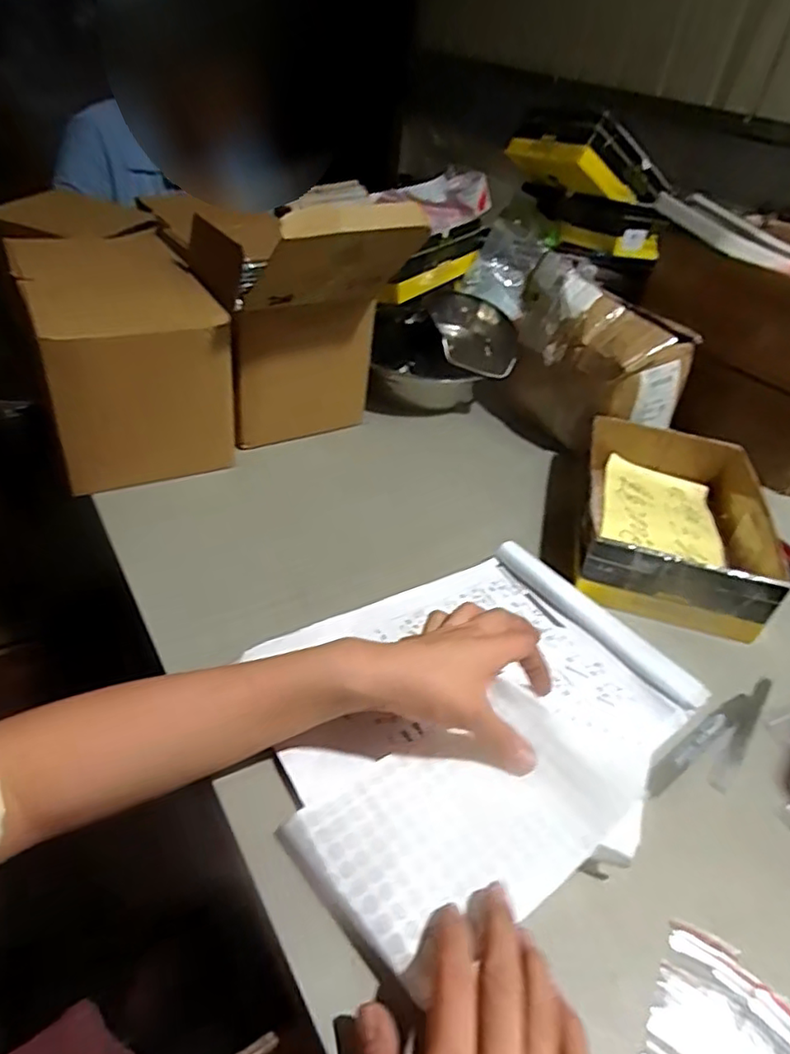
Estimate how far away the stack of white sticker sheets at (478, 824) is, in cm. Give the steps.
Edge pixels: (300, 872), (697, 679)
Physical span across the line of sight ≈ 33.3 cm
Span in pixels = sqrt((697 - 300)^2 + (872 - 679)^2) = 441 px
Focal length ≈ 620 px
Distance from the camera = focal length * physical span / span in pixels = 620 * 33.3 / 441 = 46.8 cm
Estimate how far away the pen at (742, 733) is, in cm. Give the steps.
Edge pixels: (763, 677), (719, 790)
Physical span across the line of sight ≈ 9.8 cm
Span in pixels = sqrt((763 - 719)^2 + (790 - 677)^2) = 121 px
Distance from the camera = focal length * physical span / span in pixels = 620 * 9.8 / 121 = 50.2 cm
